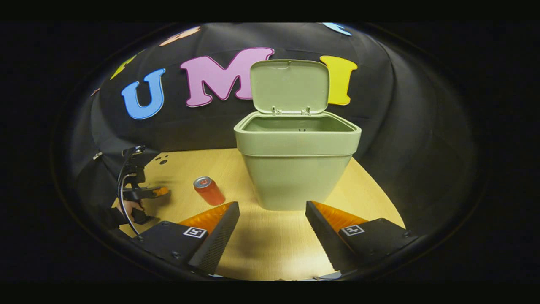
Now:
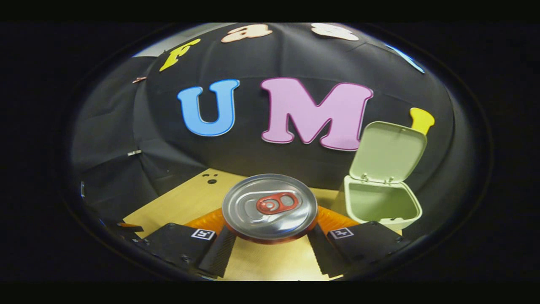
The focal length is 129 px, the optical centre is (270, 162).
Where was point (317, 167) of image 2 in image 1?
hidden
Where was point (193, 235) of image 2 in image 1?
on the gripper
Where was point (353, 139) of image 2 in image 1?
hidden
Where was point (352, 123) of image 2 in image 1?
hidden
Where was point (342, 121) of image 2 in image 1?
hidden
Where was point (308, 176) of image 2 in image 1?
hidden
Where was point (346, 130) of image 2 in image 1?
hidden
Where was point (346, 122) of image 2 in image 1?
hidden
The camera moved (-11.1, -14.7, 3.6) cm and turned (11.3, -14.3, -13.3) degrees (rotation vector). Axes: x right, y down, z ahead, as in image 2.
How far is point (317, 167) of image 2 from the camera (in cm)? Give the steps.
Match in image 1: hidden, so can't triangulate
Depth ≈ 51.7 cm
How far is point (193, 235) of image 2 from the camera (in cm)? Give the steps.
Match in image 1: it moves with the camera, so can't triangulate
Depth ≈ 6.0 cm
